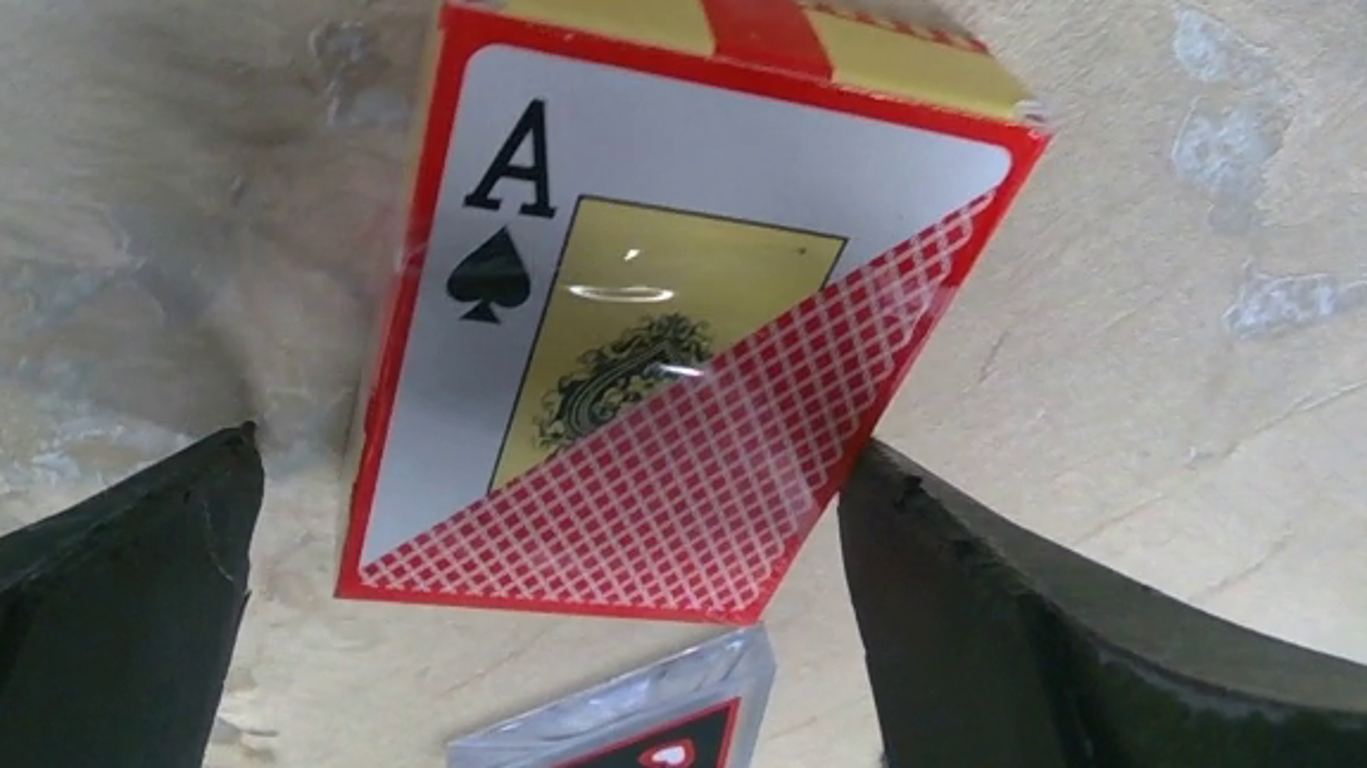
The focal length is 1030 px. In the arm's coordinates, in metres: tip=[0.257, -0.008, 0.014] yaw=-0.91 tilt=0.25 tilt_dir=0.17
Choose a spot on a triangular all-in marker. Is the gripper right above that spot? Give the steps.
Triangular all-in marker: pixel (628, 754)
Spot straight below the gripper: (550, 454)
Error right in the image: about 0.013 m
Error up in the image: about -0.087 m
Image right, in the arm's axes = (cos(yaw), sin(yaw)) = (cos(-0.91), sin(-0.91)) = (0.614, -0.790)
Image up, in the arm's axes = (-sin(yaw), cos(yaw)) = (0.790, 0.614)
Move = error right * image right + error up * image up = 0.013 * (0.614, -0.790) + (-0.087) * (0.790, 0.614) = (-0.061, -0.064) m
New position = tip + move = (0.257, -0.008) + (-0.061, -0.064) = (0.196, -0.072) m
Distance to move = sqrt((-0.061)^2 + (-0.064)^2) = 0.088 m
Lined up (within 0.02 m)? 0.088 >= 0.02, so no
